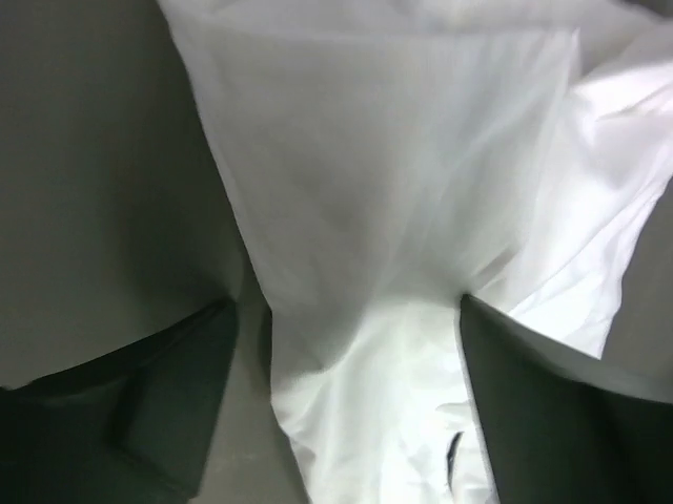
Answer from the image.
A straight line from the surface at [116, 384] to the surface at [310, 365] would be 8.5 centimetres long.
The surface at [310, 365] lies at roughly 15.2 centimetres from the camera.
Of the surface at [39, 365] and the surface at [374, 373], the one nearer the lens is the surface at [39, 365].
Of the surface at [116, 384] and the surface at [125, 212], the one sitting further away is the surface at [125, 212].
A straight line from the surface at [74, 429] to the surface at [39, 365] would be 7.4 centimetres long.
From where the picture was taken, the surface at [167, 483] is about 9.4 centimetres away.
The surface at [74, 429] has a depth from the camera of 6.3 centimetres.
